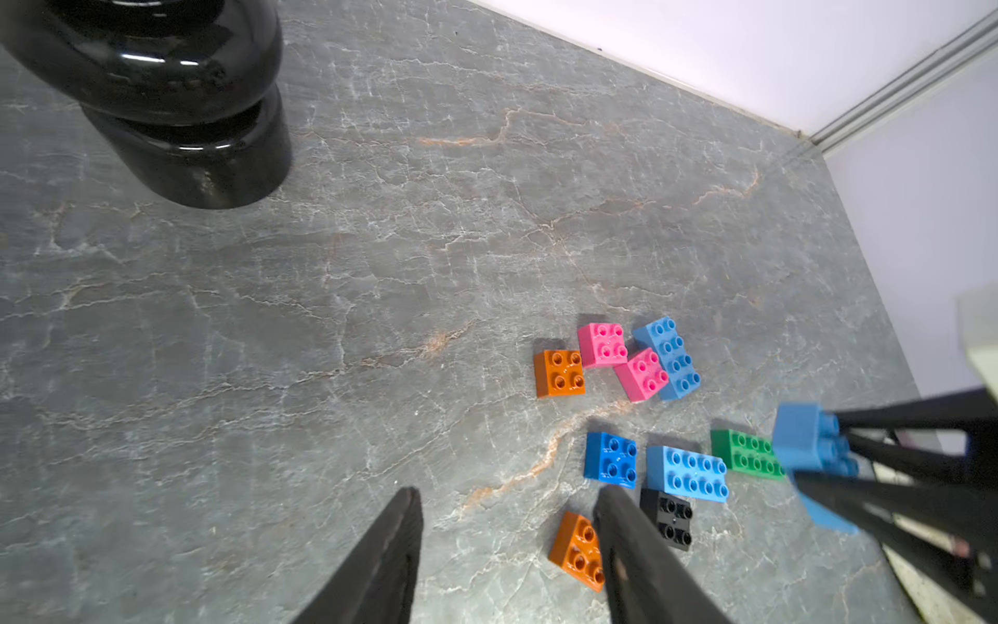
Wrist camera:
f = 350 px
Figure out the three-component gripper-frame offset to the glossy black pot at column 168, row 68.
Options: 14.5 cm left / 10.6 cm down / 11.7 cm forward | 14.5 cm right / 10.6 cm up / 11.7 cm forward | 14.5 cm right / 10.6 cm down / 11.7 cm forward | 14.5 cm left / 10.6 cm up / 11.7 cm forward
14.5 cm left / 10.6 cm up / 11.7 cm forward

Which one's closer to my fingers, the orange brick at column 556, row 365 or the pink brick at column 642, row 378?
Options: the pink brick | the orange brick
the orange brick

